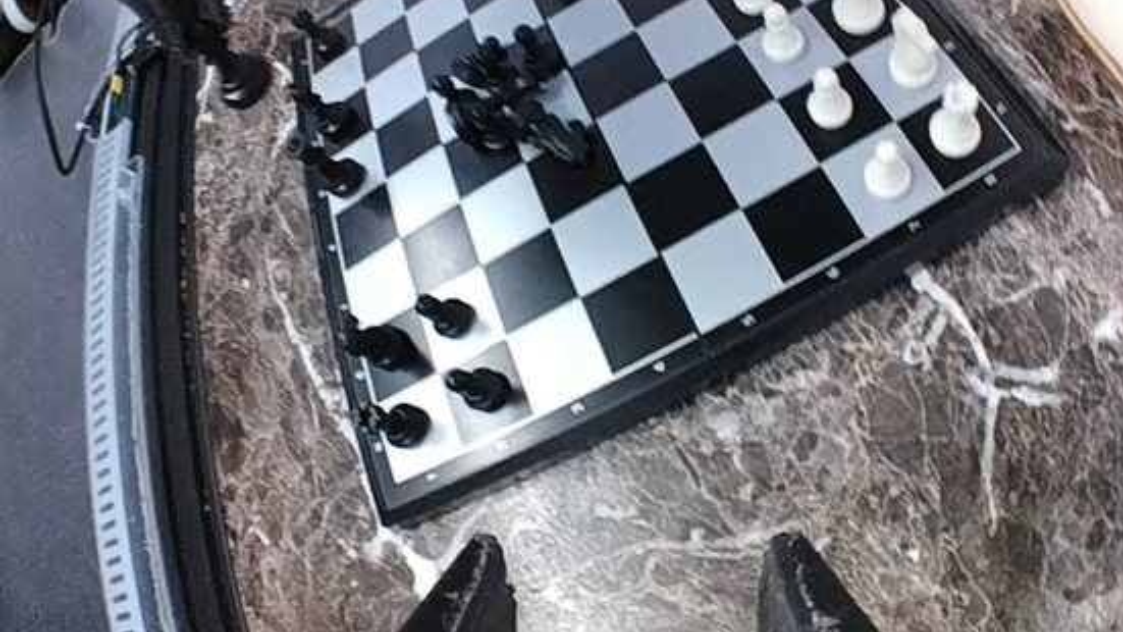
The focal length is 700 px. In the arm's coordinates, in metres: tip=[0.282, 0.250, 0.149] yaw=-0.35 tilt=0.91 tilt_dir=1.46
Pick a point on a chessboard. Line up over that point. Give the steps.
Chessboard: pixel (718, 231)
Going straight down, the gripper lands at: (761, 536)
Offset right in the image ≈ -0.008 m
Offset up in the image ≈ 0.103 m
Image right, in the arm's axes = (cos(yaw), sin(yaw)) = (cos(-0.35), sin(-0.35)) = (0.939, -0.343)
Image up, in the arm's axes = (-sin(yaw), cos(yaw)) = (0.343, 0.939)
Move = offset right × image right + offset up × image up = -0.008 × (0.939, -0.343) + 0.103 × (0.343, 0.939) = (0.028, 0.099) m
New position = tip + move = (0.282, 0.250) + (0.028, 0.099) = (0.310, 0.349) m
Distance to move = √(0.028² + 0.099²) = 0.103 m
Already lined up (within 0.02 m)? 0.103 ≥ 0.02, so no
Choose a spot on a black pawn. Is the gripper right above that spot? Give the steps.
Black pawn: pixel (451, 314)
Going straight down, the gripper lands at: (761, 536)
Offset right in the image ≈ -0.107 m
Offset up in the image ≈ 0.079 m
Image right, in the arm's axes = (cos(yaw), sin(yaw)) = (cos(-0.35), sin(-0.35)) = (0.939, -0.343)
Image up, in the arm's axes = (-sin(yaw), cos(yaw)) = (0.343, 0.939)
Move = offset right × image right + offset up × image up = -0.107 × (0.939, -0.343) + 0.079 × (0.343, 0.939) = (-0.073, 0.111) m
New position = tip + move = (0.282, 0.250) + (-0.073, 0.111) = (0.209, 0.361) m
Distance to move = √((-0.073)² + 0.111²) = 0.133 m
Lined up (within 0.02 m)? 0.133 ≥ 0.02, so no
